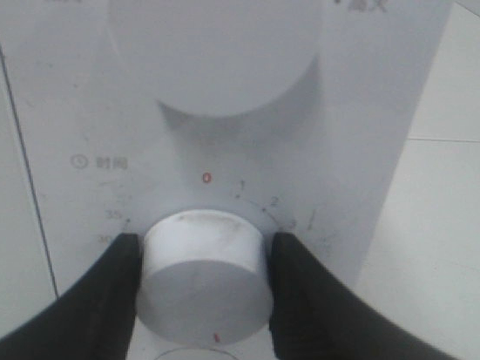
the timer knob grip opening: 3.2cm
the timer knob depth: 10.9cm
